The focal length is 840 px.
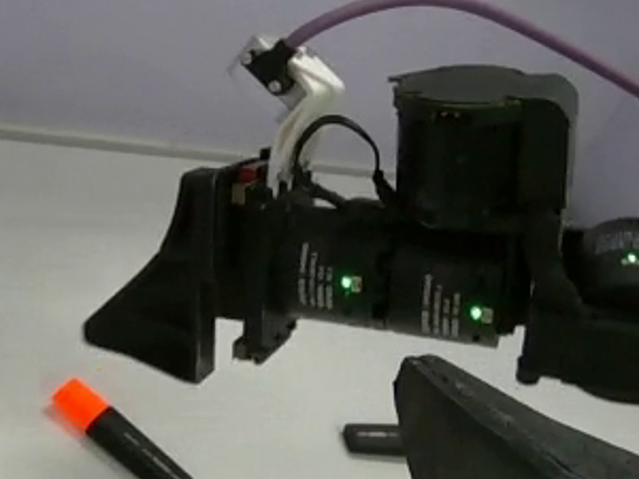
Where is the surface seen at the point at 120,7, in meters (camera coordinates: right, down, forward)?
(-0.178, -0.207, 0.735)

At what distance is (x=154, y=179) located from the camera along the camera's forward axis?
2.551ft

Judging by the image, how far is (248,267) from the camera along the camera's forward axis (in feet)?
1.25

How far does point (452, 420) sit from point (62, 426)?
0.45 meters

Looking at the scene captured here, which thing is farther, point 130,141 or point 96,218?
point 130,141

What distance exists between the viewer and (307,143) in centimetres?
40.1

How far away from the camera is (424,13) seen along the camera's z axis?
0.88 meters

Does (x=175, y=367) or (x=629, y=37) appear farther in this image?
(x=629, y=37)

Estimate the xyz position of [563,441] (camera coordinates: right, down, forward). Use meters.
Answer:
(0.029, 0.024, 0.104)

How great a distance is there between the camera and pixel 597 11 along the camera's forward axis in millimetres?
970

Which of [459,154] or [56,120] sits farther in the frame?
[56,120]

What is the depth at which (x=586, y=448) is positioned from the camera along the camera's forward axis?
0.10 meters

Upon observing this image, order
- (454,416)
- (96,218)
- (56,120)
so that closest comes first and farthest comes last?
(454,416), (96,218), (56,120)

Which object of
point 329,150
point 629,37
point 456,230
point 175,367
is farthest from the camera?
point 629,37

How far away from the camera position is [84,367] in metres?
0.57

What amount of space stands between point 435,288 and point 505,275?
29mm

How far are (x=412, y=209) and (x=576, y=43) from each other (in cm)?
69.9

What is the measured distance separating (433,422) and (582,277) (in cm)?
25.1

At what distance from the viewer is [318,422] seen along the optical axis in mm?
623

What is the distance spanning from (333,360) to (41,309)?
0.24 meters

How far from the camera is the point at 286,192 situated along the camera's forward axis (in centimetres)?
39.3

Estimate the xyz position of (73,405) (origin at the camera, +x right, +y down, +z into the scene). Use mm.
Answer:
(-160, 109, 523)

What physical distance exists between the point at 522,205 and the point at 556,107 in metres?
0.04
